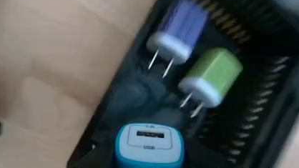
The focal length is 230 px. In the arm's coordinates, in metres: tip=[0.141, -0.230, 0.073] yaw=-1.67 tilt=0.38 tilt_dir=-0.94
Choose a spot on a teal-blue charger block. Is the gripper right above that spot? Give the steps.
Teal-blue charger block: pixel (148, 165)
Where the gripper would land: (147, 146)
Error right in the picture ≈ -0.009 m
Error up in the picture ≈ 0.000 m
Picture right, in the arm's axes = (cos(yaw), sin(yaw)) = (cos(-1.67), sin(-1.67)) = (-0.099, -0.995)
Picture up, in the arm's axes = (-sin(yaw), cos(yaw)) = (0.995, -0.099)
Move = error right * picture right + error up * picture up = -0.009 * (-0.099, -0.995) + 0.000 * (0.995, -0.099) = (0.001, 0.009) m
Target = tip + move = (0.141, -0.230) + (0.001, 0.009) = (0.142, -0.221) m
Distance to move = sqrt(0.001^2 + 0.009^2) = 0.009 m
Lined up (within 0.02 m)? 0.009 < 0.02, so yes
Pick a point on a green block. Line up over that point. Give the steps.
Green block: pixel (213, 74)
Where the gripper would land: (147, 146)
Error right in the picture ≈ 0.074 m
Error up in the picture ≈ 0.035 m
Picture right, in the arm's axes = (cos(yaw), sin(yaw)) = (cos(-1.67), sin(-1.67)) = (-0.099, -0.995)
Picture up, in the arm's axes = (-sin(yaw), cos(yaw)) = (0.995, -0.099)
Move = error right * picture right + error up * picture up = 0.074 * (-0.099, -0.995) + 0.035 * (0.995, -0.099) = (0.027, -0.077) m
Target = tip + move = (0.141, -0.230) + (0.027, -0.077) = (0.168, -0.307) m
Distance to move = sqrt(0.027^2 + (-0.077)^2) = 0.082 m
Lined up already (within 0.02 m)? 0.082 >= 0.02, so no
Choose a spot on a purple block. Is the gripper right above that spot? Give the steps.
Purple block: pixel (178, 27)
Where the gripper would land: (147, 146)
Error right in the picture ≈ 0.042 m
Error up in the picture ≈ 0.067 m
Picture right, in the arm's axes = (cos(yaw), sin(yaw)) = (cos(-1.67), sin(-1.67)) = (-0.099, -0.995)
Picture up, in the arm's axes = (-sin(yaw), cos(yaw)) = (0.995, -0.099)
Move = error right * picture right + error up * picture up = 0.042 * (-0.099, -0.995) + 0.067 * (0.995, -0.099) = (0.063, -0.048) m
Target = tip + move = (0.141, -0.230) + (0.063, -0.048) = (0.204, -0.278) m
Distance to move = sqrt(0.063^2 + (-0.048)^2) = 0.079 m
Lined up (within 0.02 m)? 0.079 >= 0.02, so no
